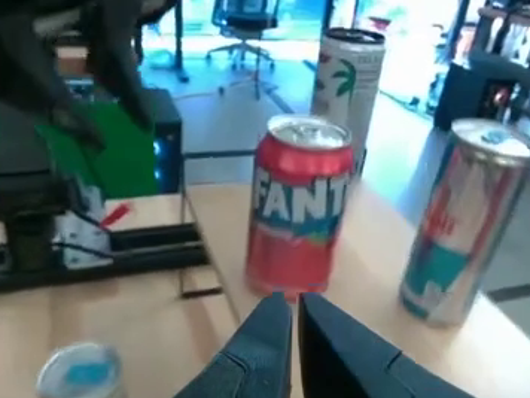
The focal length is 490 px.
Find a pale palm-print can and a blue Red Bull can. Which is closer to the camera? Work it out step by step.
Pale palm-print can: pixel (352, 46), depth ~ 39.4 cm
Blue Red Bull can: pixel (487, 158), depth ~ 27.4 cm
Depths: 27.4 < 39.4
Closer to the camera: blue Red Bull can
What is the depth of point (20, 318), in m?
0.52
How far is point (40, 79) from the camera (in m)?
0.25
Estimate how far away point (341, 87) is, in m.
0.41
